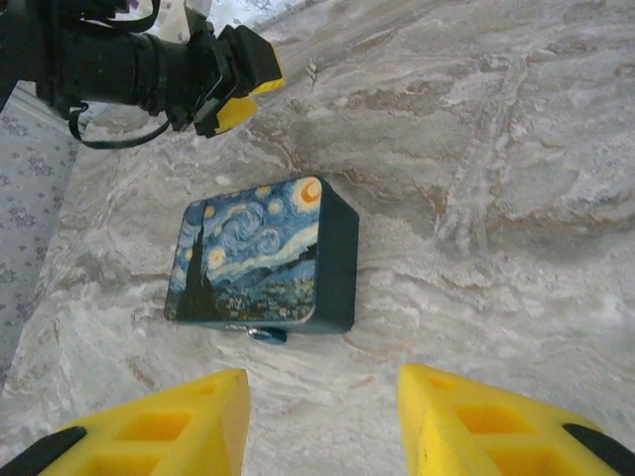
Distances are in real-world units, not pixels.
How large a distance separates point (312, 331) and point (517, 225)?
0.197m

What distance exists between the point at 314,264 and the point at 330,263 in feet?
0.072

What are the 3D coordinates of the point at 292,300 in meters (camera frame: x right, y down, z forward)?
(-0.021, 0.049, 0.306)

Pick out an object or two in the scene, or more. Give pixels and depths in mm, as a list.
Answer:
- padlock [266, 334]: 362 mm

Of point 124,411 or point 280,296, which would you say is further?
point 280,296

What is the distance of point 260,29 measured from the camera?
61.5cm

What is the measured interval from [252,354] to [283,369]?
0.138ft

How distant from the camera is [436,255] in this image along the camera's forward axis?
33.7cm

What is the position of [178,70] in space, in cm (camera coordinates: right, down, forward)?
(-11.9, -14.2, 32.5)

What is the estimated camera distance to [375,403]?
1.049 feet

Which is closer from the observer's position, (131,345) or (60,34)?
(60,34)

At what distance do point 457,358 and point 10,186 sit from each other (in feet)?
2.830

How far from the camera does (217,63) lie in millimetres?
318

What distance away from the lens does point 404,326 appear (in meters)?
0.330

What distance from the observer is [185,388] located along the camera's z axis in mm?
80

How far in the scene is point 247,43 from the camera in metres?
0.346

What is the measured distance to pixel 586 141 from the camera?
305 millimetres
